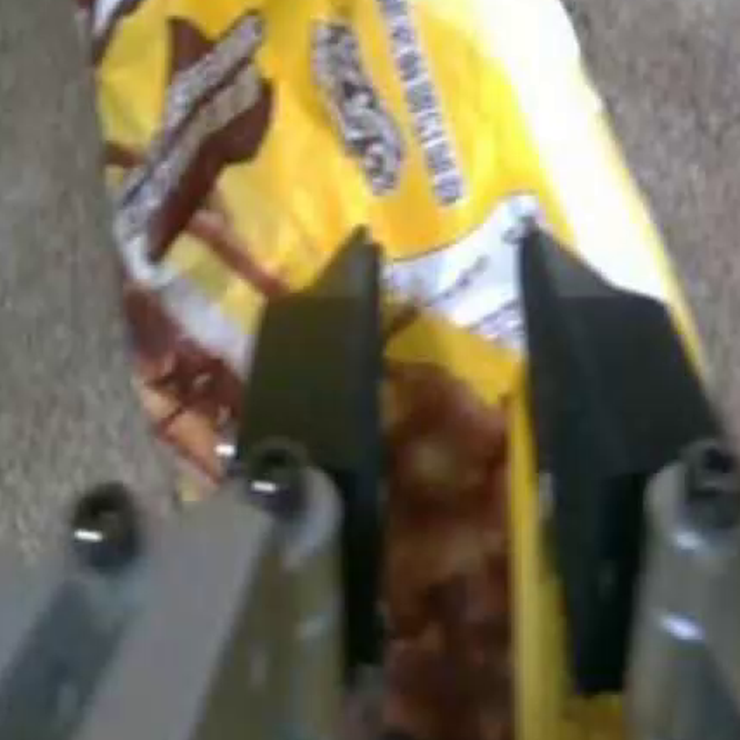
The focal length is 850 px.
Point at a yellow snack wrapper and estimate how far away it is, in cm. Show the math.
Position in the image: (323, 26)
Edges: (124, 288), (642, 205)
Span in pixels = sqrt((642 - 124)**2 + (288 - 205)**2) = 525 px
Real span ~ 7.9 cm
Depth = focal length * real span / span in pixels = 850 * 7.9 / 525 = 12.8 cm
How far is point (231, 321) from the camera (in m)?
0.126
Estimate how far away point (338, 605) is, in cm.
8.7
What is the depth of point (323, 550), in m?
0.082
